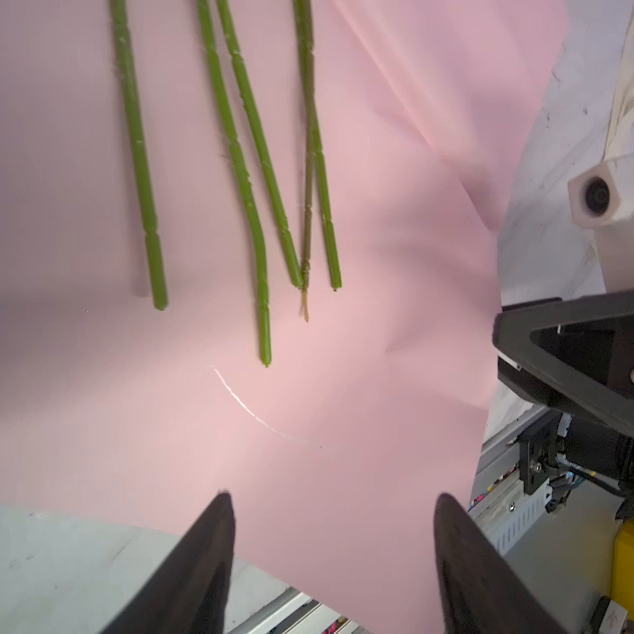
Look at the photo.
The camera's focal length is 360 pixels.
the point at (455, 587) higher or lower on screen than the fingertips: lower
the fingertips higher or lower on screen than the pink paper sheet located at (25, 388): lower
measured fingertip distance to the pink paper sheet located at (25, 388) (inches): 4.9
